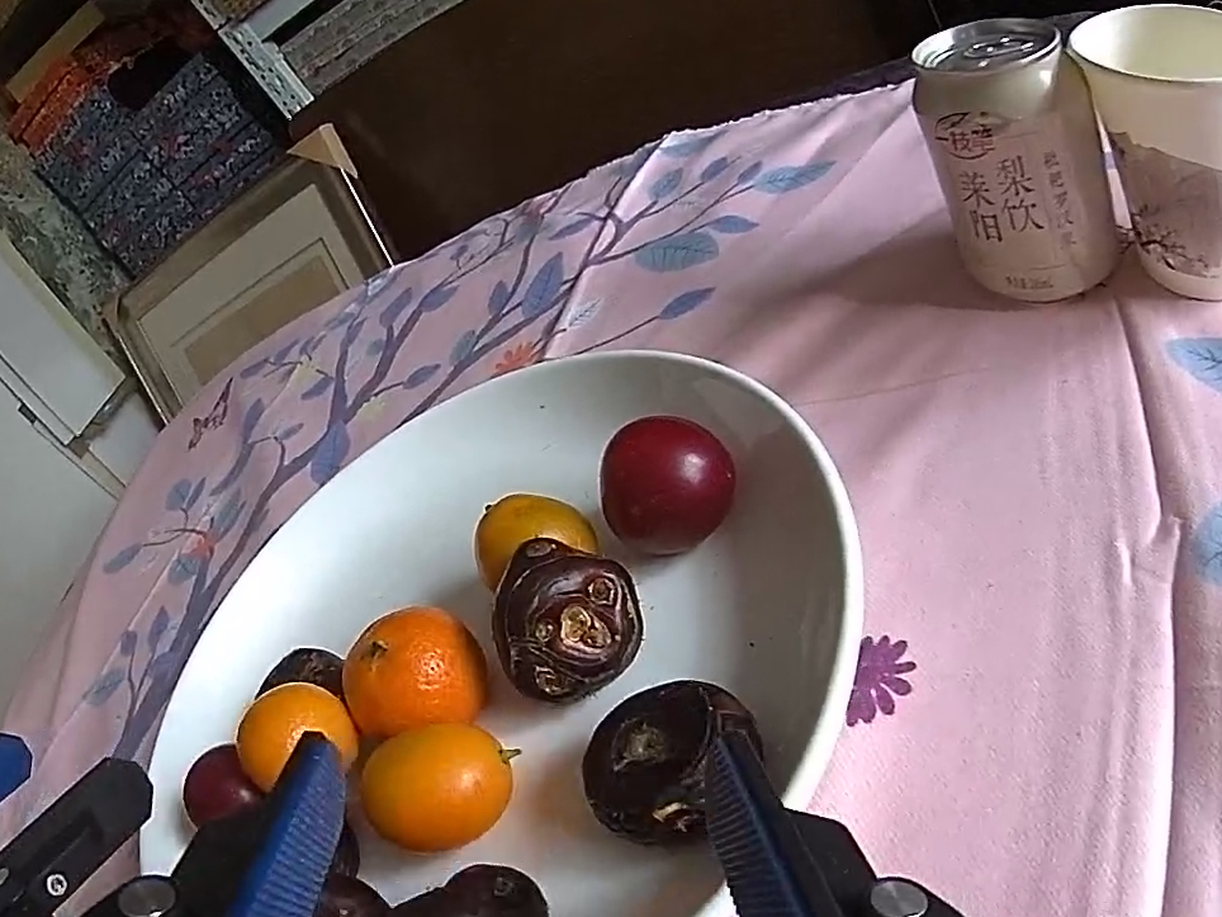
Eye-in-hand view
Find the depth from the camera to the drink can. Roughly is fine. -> About 7 inches
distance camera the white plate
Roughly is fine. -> About 8 inches
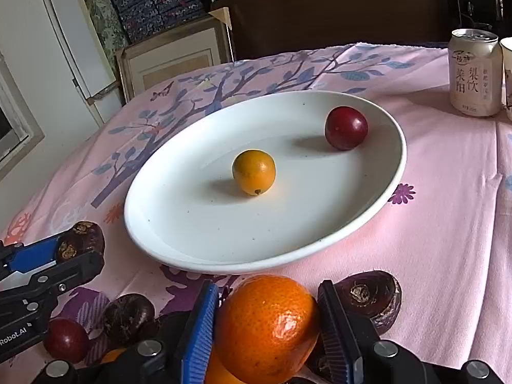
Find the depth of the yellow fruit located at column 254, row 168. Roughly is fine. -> About 10 inches
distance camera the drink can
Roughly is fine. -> About 10 inches
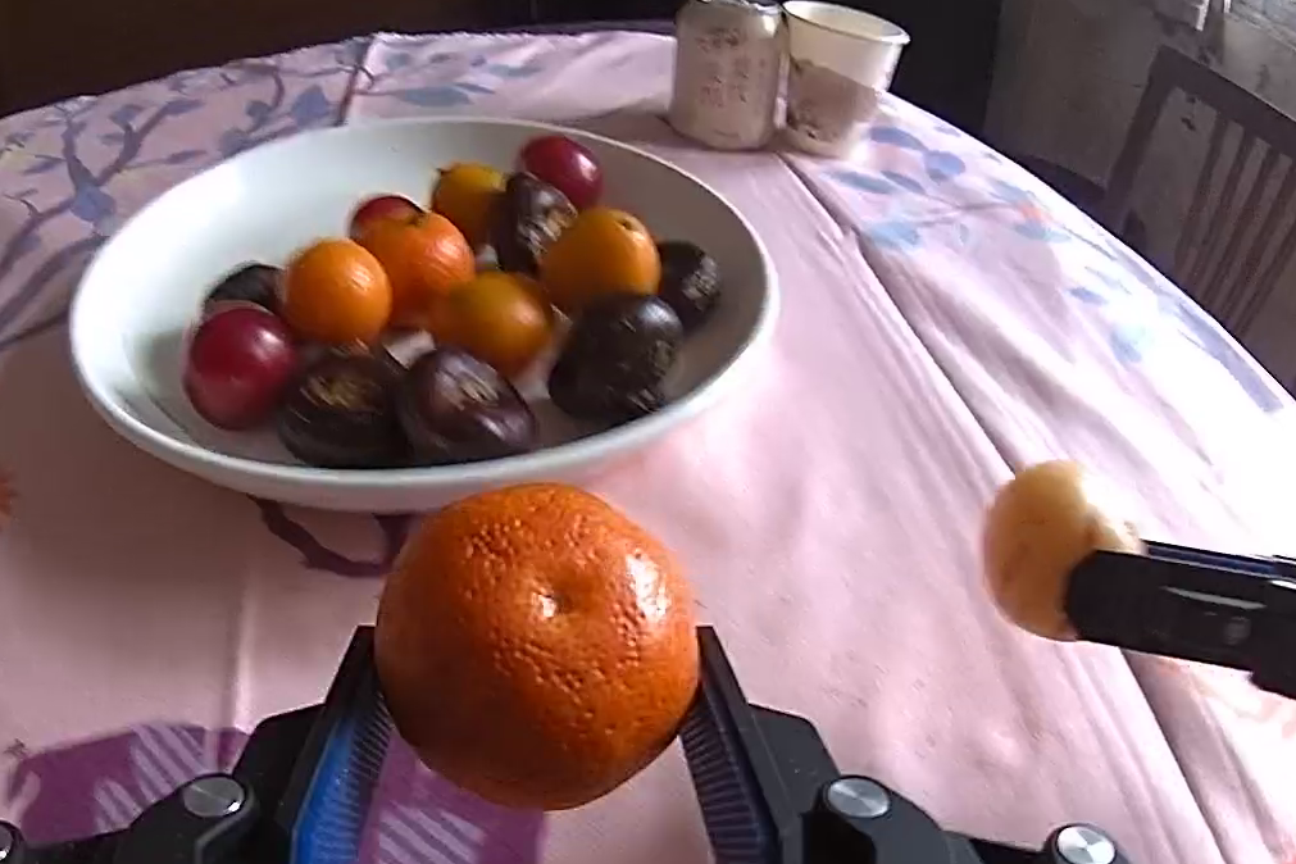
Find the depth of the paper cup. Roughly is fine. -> About 15 inches
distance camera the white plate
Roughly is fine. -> About 13 inches
